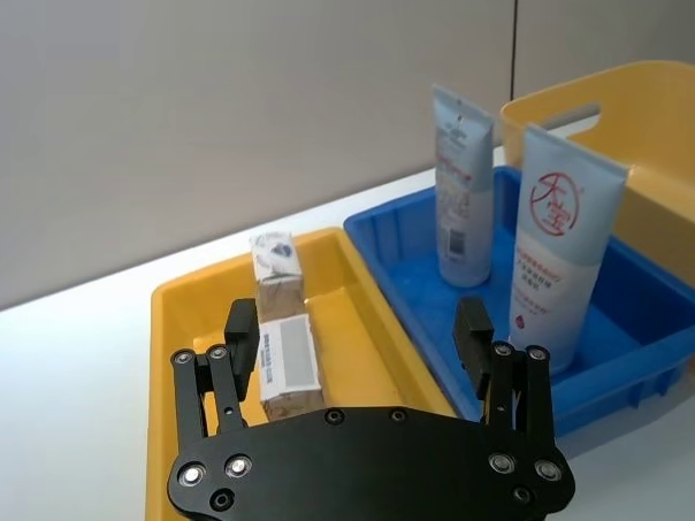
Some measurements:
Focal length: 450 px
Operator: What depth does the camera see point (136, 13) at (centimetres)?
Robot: Around 41.0 cm.
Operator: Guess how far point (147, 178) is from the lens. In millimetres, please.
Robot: About 493 mm.
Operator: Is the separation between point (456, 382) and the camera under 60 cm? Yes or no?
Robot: Yes.
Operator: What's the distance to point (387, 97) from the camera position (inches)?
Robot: Approximately 22.0 in.
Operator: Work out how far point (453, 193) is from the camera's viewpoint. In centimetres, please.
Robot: Maybe 36.7 cm.
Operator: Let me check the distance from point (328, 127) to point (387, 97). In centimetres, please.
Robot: Around 8.3 cm, point to point.
